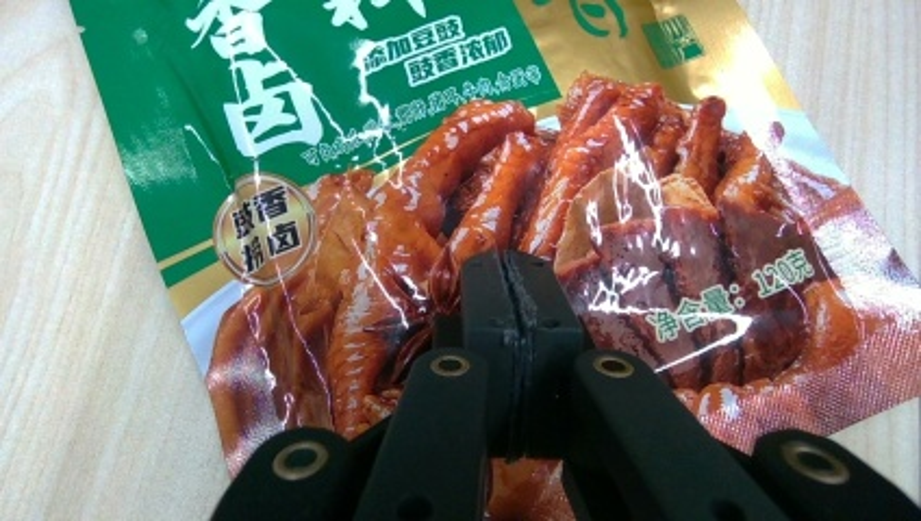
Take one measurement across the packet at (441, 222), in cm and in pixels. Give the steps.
Actual size ~ 16.9 cm
Opposite edges: (148, 236), (858, 203)
Size in pixels = sqrt((858 - 148)**2 + (236 - 203)**2) = 711 px
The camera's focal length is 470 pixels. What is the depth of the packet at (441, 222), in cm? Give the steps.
Depth = focal length * actual size / size in pixels = 470 * 16.9 / 711 = 11.2 cm
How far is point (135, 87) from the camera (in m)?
0.114
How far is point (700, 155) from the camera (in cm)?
11.5
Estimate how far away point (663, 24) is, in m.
0.124
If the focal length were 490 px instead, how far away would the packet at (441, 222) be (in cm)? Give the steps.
Depth = focal length * actual size / size in pixels = 490 * 16.9 / 711 = 11.6 cm
